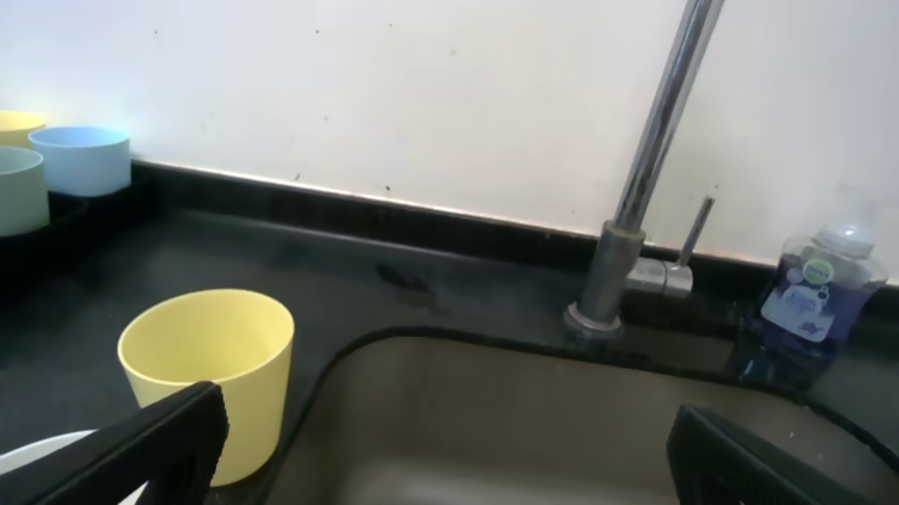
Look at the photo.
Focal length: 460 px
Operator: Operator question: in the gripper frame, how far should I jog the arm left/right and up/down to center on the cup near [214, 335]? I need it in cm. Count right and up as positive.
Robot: (-13.7, -8.8)
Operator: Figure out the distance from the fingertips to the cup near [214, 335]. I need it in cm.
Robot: 21.3
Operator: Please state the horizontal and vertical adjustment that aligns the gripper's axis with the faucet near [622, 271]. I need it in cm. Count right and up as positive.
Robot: (14.5, -12.1)
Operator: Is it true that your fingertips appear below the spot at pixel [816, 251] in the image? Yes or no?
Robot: Yes.
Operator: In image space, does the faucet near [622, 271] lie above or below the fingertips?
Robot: Above.
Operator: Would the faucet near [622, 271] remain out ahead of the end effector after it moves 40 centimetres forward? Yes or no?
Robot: No.
